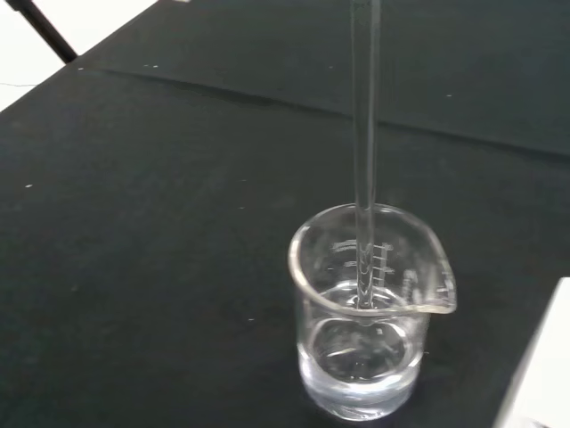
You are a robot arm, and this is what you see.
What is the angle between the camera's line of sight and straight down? about 46 deg
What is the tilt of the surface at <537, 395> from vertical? about 84 deg
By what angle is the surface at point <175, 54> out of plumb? about 90 deg
